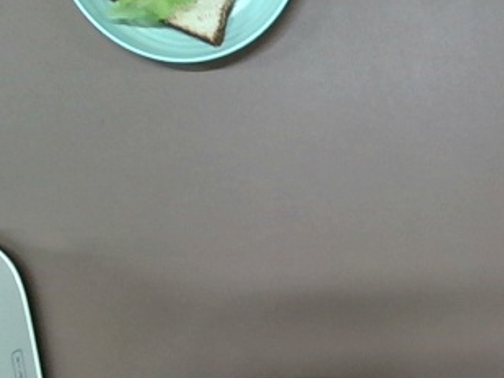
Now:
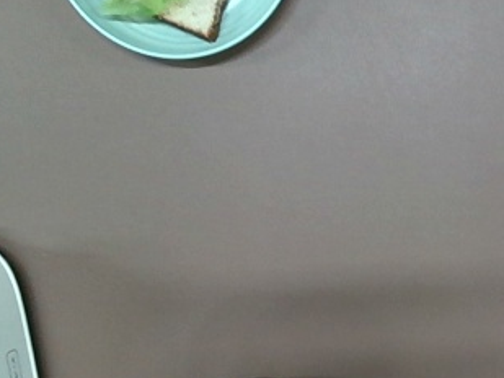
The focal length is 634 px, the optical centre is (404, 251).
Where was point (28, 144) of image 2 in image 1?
[34, 146]
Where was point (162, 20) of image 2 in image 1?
[168, 24]
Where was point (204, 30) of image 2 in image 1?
[210, 34]
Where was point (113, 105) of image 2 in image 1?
[119, 107]
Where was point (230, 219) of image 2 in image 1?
[234, 221]
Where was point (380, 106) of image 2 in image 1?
[383, 110]
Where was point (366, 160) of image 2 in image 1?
[368, 163]
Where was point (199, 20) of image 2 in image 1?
[205, 24]
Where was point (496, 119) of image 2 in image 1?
[497, 123]
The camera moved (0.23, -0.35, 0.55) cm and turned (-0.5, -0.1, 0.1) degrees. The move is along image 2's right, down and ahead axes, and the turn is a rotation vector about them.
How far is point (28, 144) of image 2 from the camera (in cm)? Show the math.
Match in image 1: (34, 146)
Lens distortion: small
With the camera's turn undone = (34, 146) rotated by (0.5, 0.1, -0.1) degrees = (35, 141)
Parallax in x = 35 - 28 = 7 px, too small to triangulate
Depth ~ 54.1 cm
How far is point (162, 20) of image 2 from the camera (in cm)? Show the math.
Match in image 1: (168, 24)
Lens distortion: small
With the camera's turn undone = (168, 24) rotated by (0.5, 0.1, -0.1) degrees = (168, 18)
Parallax in x = 168 - 162 = 6 px, too small to triangulate
Depth ~ 50.8 cm
